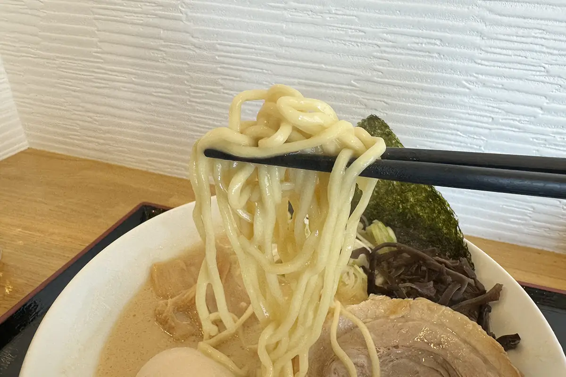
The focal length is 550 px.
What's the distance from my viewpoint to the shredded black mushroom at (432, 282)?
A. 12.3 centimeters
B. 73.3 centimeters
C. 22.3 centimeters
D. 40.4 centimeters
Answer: C
